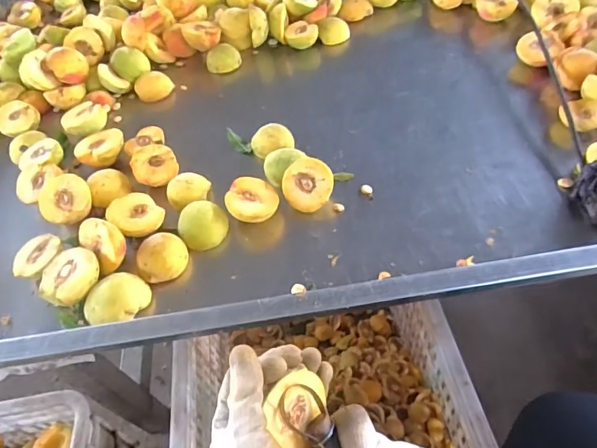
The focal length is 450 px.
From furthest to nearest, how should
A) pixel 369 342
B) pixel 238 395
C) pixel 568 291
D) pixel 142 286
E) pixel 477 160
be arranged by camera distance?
pixel 568 291 → pixel 369 342 → pixel 477 160 → pixel 142 286 → pixel 238 395

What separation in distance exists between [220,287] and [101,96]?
16.67 inches

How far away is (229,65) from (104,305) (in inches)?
18.23

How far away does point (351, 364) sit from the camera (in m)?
0.723

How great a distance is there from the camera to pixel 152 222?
539 mm

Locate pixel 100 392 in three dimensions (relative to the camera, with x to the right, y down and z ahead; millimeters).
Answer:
(-272, 230, 616)

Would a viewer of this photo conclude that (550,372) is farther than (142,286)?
Yes

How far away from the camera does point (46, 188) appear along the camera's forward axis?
1.894 ft

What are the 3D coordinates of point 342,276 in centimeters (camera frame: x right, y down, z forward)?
(4.8, 5.7, 48.9)

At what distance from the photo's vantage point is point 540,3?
2.376 ft

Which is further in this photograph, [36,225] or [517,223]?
[36,225]

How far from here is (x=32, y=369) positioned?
49.7 cm

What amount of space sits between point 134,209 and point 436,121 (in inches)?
16.48

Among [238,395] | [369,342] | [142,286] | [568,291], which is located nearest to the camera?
[238,395]

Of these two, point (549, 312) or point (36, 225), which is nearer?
point (36, 225)

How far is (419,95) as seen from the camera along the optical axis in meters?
0.665

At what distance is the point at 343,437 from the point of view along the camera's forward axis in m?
0.311

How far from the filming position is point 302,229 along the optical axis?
54.1 cm

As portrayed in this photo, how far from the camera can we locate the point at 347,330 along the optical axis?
0.827 m

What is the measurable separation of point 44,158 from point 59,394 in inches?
12.54

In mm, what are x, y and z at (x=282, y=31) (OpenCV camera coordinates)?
(-27, -331, 772)

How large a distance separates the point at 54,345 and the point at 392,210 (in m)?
0.384

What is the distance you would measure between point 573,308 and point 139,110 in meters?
0.876
